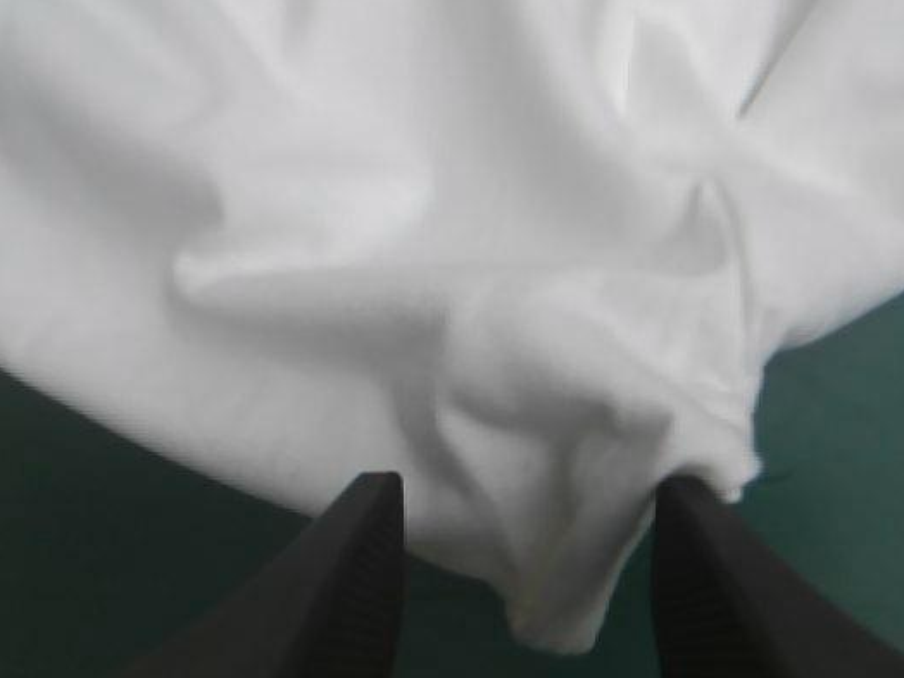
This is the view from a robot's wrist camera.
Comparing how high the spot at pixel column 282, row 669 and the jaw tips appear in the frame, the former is lower.
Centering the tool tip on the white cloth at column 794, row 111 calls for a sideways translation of 5.6cm right.
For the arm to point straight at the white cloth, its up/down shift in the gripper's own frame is 4.9cm up.
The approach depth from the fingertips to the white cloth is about 7.9cm.
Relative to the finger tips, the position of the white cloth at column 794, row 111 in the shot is higher.
